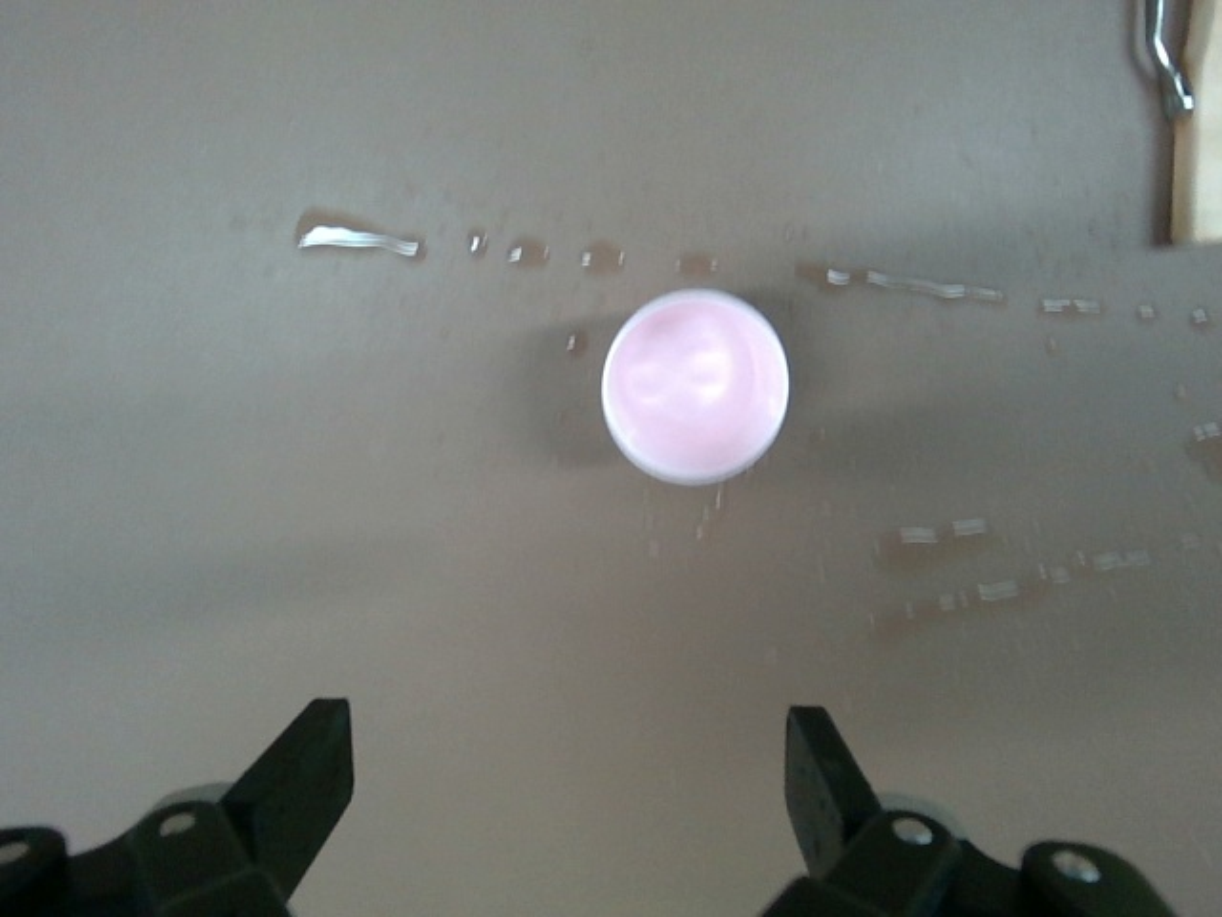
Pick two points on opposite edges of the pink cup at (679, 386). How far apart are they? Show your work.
Real size ≈ 7.6 cm
Edge pixels: (602, 386), (787, 386)
Size in pixels = 787 − 602 = 185 px
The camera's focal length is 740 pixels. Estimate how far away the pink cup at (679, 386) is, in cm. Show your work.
Depth = focal length × real size ÷ size in pixels = 740 × 7.6 ÷ 185 = 30.4 cm
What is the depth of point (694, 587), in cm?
41.6
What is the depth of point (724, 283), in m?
0.373
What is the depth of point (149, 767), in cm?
43.5
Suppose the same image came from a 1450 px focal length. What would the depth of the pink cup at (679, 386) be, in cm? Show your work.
Depth = focal length × real size ÷ size in pixels = 1450 × 7.6 ÷ 185 = 59.6 cm
